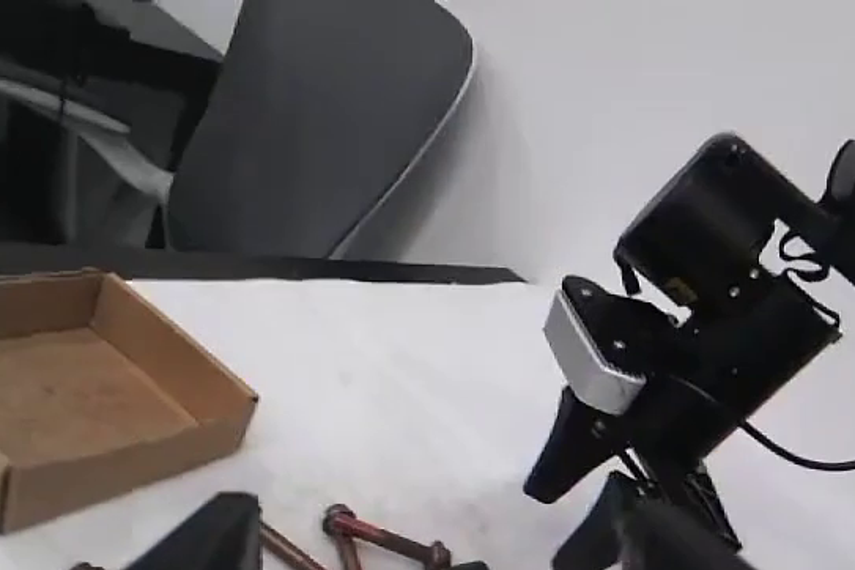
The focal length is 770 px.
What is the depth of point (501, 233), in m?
1.050
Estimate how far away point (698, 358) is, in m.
0.366
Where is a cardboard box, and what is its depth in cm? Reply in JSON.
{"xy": [73, 397], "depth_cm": 45.3}
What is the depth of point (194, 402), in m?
0.481
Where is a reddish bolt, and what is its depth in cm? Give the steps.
Pixel: (436, 558)
Edge pixels: (338, 512), (449, 565)
Size in pixels = sqrt((449 - 338)^2 + (565 - 512)^2) = 123 px
Physical size: about 6.9 cm
Depth = focal length * physical size / size in pixels = 770 * 6.9 / 123 = 43.2 cm
